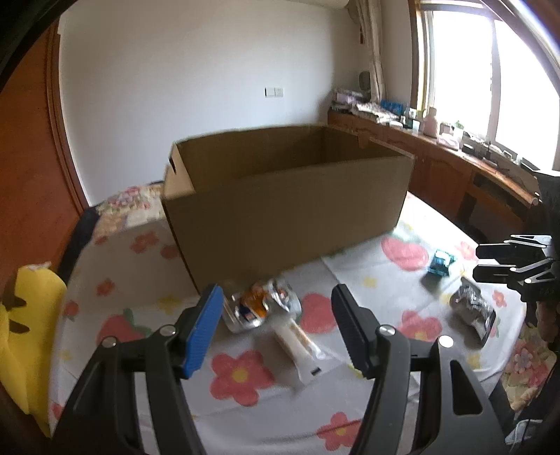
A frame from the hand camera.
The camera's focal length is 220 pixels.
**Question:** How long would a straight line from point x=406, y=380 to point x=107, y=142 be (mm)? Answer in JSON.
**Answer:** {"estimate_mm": 2152}

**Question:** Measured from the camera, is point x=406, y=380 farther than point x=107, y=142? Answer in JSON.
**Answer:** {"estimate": false}

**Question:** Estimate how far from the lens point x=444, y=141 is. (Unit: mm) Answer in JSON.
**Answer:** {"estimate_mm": 987}

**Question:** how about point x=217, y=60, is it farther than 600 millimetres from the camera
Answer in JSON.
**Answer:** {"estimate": true}

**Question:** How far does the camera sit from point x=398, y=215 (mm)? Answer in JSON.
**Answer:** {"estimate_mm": 297}

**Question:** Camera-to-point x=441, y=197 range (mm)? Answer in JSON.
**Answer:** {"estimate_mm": 1112}

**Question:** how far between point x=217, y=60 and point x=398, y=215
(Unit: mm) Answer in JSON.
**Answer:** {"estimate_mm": 1875}

